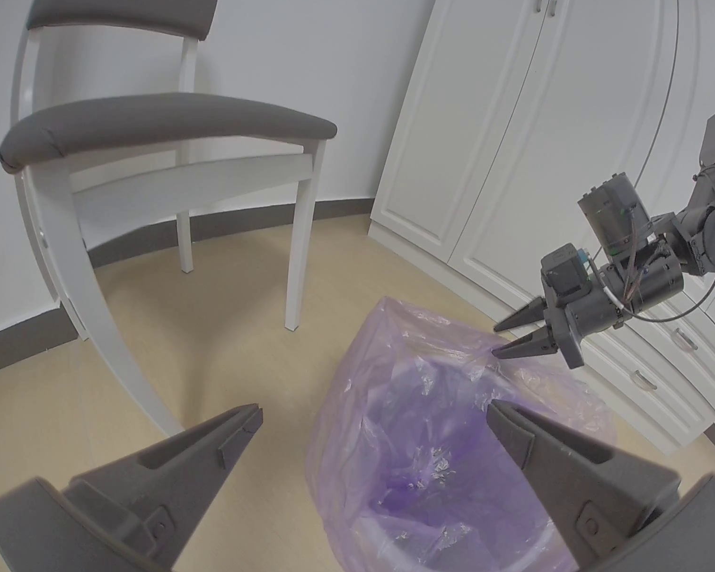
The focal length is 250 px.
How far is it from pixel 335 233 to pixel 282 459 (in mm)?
879

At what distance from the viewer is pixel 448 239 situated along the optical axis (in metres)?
0.828

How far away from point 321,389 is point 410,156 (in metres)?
0.817

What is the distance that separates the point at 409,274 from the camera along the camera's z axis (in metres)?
0.912

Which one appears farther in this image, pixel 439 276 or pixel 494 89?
pixel 439 276

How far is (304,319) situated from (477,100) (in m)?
0.833

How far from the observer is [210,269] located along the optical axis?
2.180 feet

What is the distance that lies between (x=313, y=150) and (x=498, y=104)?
0.634 m

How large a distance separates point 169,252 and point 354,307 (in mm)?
615

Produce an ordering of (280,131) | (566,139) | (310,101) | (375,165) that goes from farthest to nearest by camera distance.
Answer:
(375,165)
(310,101)
(566,139)
(280,131)

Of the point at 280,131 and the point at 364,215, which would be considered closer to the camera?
the point at 280,131

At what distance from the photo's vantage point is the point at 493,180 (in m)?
0.659

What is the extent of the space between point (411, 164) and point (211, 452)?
0.956m

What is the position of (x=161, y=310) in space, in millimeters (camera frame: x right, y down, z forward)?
(-474, 57, 500)

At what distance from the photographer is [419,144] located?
78.9 centimetres

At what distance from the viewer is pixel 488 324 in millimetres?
774

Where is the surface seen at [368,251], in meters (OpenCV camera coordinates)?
(0.043, -0.139, 0.982)

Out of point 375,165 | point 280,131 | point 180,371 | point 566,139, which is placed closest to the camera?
point 280,131

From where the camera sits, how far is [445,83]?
25.48 inches

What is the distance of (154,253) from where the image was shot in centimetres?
64.9

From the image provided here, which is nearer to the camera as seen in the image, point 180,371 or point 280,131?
point 280,131

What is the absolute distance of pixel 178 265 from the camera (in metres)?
0.637

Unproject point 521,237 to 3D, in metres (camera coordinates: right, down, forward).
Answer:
(0.499, -0.150, 0.650)
